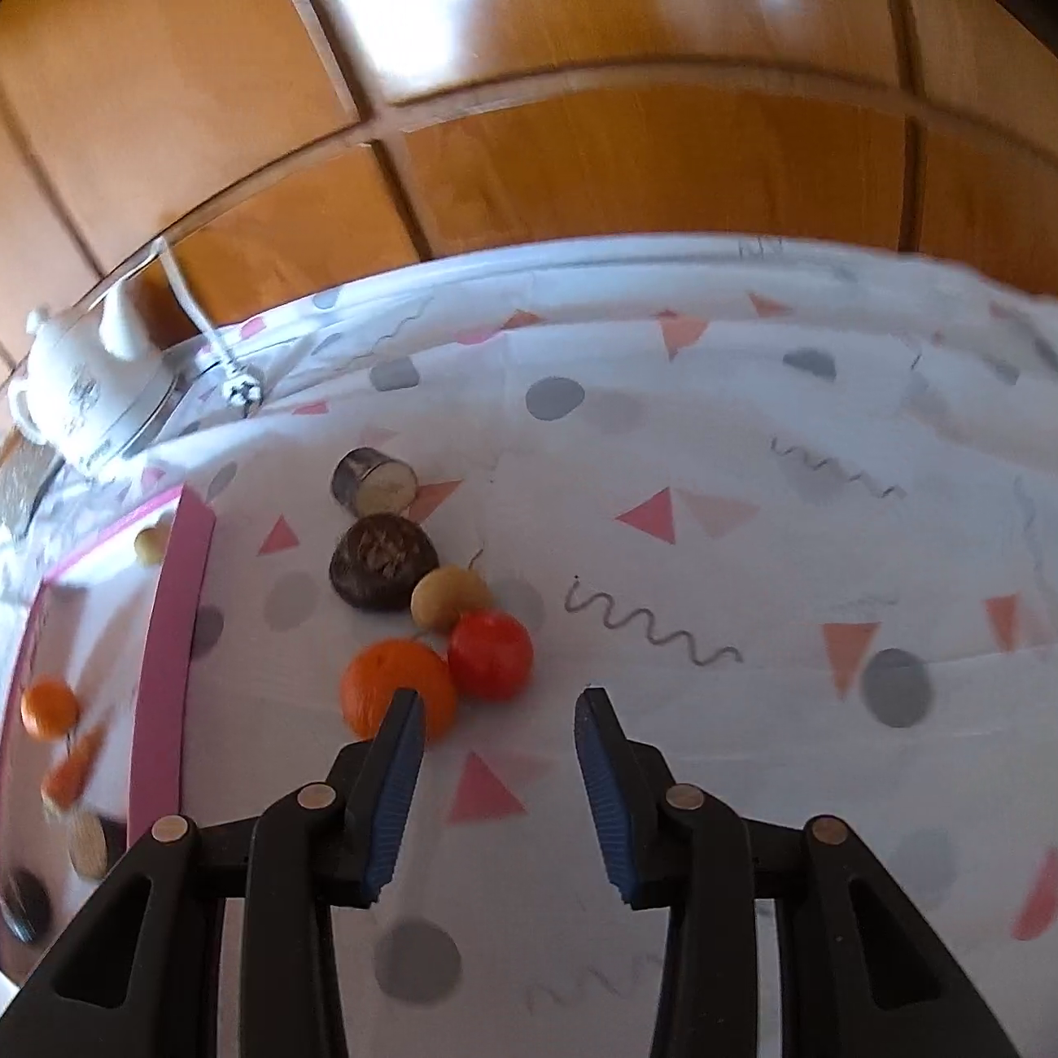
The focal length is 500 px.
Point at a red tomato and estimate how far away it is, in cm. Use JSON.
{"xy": [489, 655], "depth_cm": 16.0}
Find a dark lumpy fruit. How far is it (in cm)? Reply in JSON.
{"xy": [385, 556], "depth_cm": 19.3}
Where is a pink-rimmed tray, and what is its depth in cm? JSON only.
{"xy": [109, 622], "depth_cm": 25.0}
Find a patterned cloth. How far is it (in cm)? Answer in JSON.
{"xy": [832, 509], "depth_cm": 17.5}
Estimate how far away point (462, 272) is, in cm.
32.7
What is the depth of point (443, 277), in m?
0.332
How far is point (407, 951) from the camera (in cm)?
12.5
